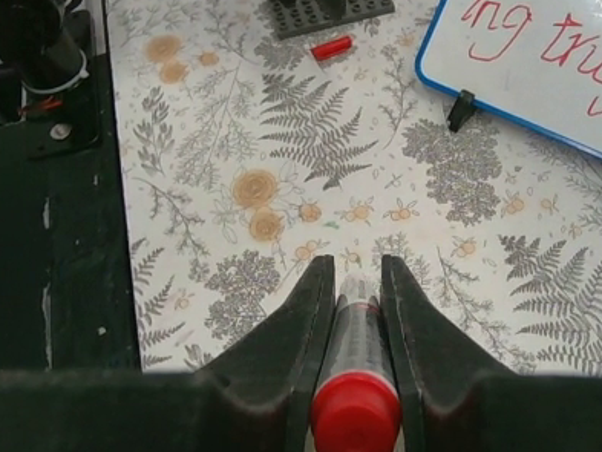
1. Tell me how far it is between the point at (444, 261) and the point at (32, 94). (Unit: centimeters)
It's about 43.7 centimeters.
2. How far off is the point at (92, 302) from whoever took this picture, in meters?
Maybe 0.510 meters.
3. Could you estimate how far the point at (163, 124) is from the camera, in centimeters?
I'd say 59.3 centimeters.
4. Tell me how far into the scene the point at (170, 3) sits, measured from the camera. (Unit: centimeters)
Roughly 68.2 centimeters from the viewpoint.
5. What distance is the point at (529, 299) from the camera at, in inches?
Around 17.8 inches.
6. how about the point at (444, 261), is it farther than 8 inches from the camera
yes
